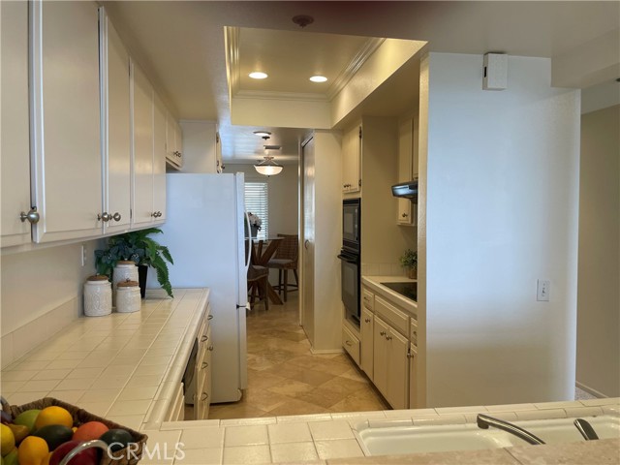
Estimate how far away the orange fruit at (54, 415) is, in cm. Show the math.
Edge pixels: (35, 420), (73, 419)
Real size ≈ 7.0 cm
Size in pixels = √((73 − 35)² + (420 − 419)²) = 38 px
Focal length ≈ 410 px
Distance = focal length × real size ÷ size in pixels = 410 × 7.0 ÷ 38 = 75.5 cm
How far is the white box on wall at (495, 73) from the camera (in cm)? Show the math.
Edge pixels: (495, 52), (494, 90)
Real size ≈ 18.6 cm
Size in pixels = √((495 − 494)² + (90 − 52)²) = 38 px
Distance = focal length × real size ÷ size in pixels = 410 × 18.6 ÷ 38 = 200.7 cm
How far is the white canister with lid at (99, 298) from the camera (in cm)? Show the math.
Edge pixels: (97, 274), (97, 316)
Real size ≈ 21.2 cm
Size in pixels = 316 − 274 = 42 px
Distance = focal length × real size ÷ size in pixels = 410 × 21.2 ÷ 42 = 207.0 cm
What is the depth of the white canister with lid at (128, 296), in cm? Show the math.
Edge pixels: (128, 279), (128, 313)
Real size ≈ 18.0 cm
Size in pixels = 313 − 279 = 34 px
Distance = focal length × real size ÷ size in pixels = 410 × 18.0 ÷ 34 = 217.1 cm
